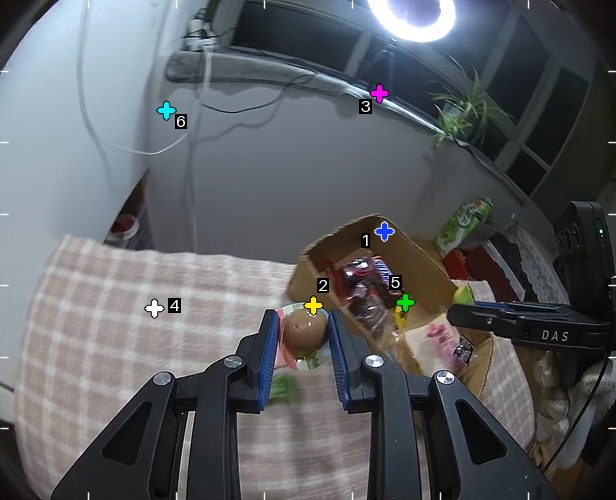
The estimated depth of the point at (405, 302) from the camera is 29.4 cm.
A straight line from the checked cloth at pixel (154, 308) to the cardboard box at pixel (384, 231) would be 31.1 cm long.
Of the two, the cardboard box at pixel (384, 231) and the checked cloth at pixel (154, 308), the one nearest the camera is the checked cloth.
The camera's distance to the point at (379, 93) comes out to 53.7 cm.
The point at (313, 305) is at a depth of 13.4 cm.
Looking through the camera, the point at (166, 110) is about 42.6 cm away.
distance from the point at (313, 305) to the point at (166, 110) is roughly 59.3 cm
